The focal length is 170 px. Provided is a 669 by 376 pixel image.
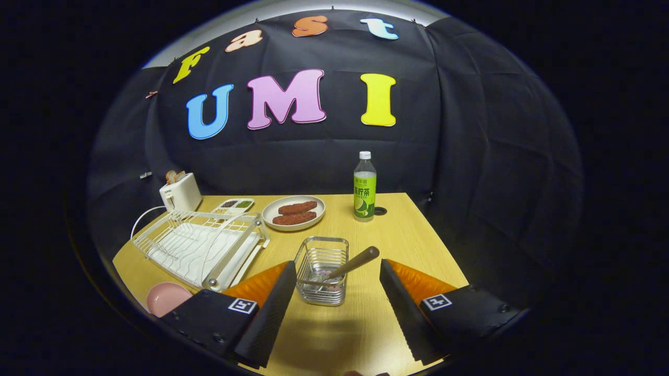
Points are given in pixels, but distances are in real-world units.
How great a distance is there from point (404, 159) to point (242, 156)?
2.393 feet

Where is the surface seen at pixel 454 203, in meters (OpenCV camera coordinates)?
(0.556, 0.047, 0.685)

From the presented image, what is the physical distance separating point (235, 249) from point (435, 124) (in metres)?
0.93

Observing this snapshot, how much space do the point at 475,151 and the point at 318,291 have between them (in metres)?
0.78

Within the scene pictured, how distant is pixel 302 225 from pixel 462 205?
693 mm

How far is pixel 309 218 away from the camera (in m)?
0.48

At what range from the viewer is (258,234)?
0.39m

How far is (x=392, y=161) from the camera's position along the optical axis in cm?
72.4

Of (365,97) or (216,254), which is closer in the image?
(216,254)

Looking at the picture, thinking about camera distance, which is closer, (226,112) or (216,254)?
(216,254)

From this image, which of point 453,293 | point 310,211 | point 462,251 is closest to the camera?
point 453,293

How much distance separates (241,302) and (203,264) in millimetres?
343

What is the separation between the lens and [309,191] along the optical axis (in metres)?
0.75

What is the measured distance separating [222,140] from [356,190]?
65.8 cm

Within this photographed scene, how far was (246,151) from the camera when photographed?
0.65 metres

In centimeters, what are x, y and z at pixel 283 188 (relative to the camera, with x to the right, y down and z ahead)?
(-24.8, -3.4, 73.2)

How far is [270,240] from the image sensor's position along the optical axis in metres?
0.41

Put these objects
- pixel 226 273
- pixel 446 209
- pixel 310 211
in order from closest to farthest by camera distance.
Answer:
1. pixel 226 273
2. pixel 310 211
3. pixel 446 209

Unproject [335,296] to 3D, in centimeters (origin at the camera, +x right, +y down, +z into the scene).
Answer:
(-0.5, 17.3, 21.2)

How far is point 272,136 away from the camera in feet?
2.09

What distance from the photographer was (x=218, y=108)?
545mm

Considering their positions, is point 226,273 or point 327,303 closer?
point 327,303

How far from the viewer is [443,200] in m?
0.76
